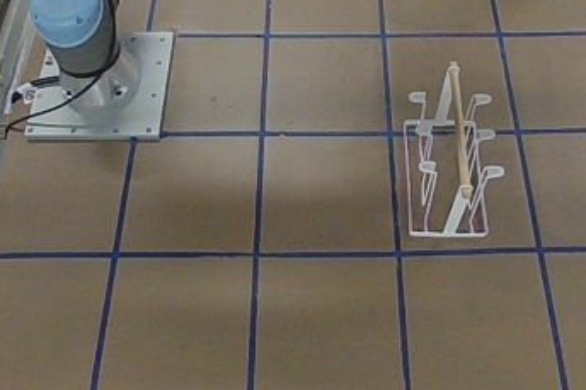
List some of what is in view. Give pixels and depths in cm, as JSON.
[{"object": "white wire cup rack", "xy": [447, 183], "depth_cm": 111.2}]
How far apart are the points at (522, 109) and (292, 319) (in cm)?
59.0
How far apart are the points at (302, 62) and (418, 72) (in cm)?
23.2
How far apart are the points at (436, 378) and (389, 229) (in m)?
0.255
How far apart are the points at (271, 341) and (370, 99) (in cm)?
49.5
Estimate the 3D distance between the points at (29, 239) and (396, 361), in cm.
64.9
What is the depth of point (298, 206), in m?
1.105
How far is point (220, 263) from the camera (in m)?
1.054
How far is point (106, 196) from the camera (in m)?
1.118
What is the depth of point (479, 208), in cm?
109.4
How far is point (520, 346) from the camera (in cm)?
98.1
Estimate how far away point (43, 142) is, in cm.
117.3
